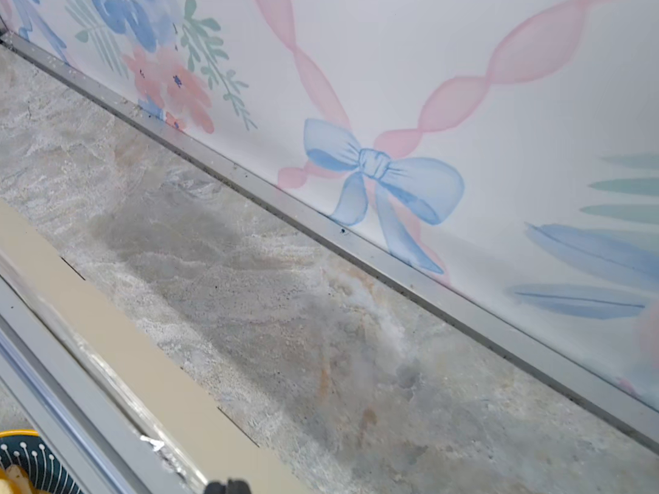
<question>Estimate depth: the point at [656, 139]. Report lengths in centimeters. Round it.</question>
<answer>25 cm.</answer>
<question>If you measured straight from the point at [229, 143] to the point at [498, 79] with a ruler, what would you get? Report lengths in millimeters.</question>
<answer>Around 284 mm.</answer>
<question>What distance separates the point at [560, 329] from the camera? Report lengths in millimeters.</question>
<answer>379 mm or so.</answer>
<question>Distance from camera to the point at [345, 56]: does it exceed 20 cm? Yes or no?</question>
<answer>yes</answer>
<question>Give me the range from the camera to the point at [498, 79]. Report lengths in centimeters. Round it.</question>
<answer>Depth: 27 cm.</answer>
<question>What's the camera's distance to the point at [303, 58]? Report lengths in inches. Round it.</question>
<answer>Estimated at 13 in.</answer>
